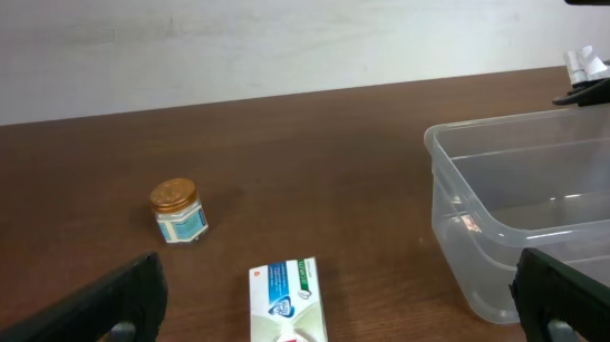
To drag the container near (x=546, y=186) toward the centre of the photo, which way should it be pulled, right or left? left
Should the operator aim the camera further right or left to push the jar out of the frame sooner? right
Sweeping left in the camera image, does the gripper travel away from or toward the jar? toward
